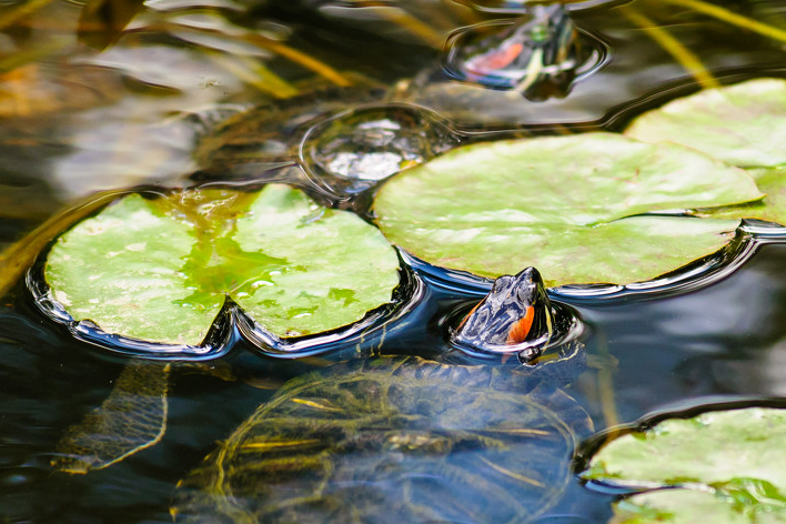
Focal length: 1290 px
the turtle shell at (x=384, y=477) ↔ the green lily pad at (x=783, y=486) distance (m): 0.159
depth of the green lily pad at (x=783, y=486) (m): 0.490
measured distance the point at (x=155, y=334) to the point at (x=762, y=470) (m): 0.268
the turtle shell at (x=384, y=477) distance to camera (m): 0.526
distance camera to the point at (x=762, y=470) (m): 0.496
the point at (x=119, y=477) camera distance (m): 0.531
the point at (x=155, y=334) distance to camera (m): 0.568
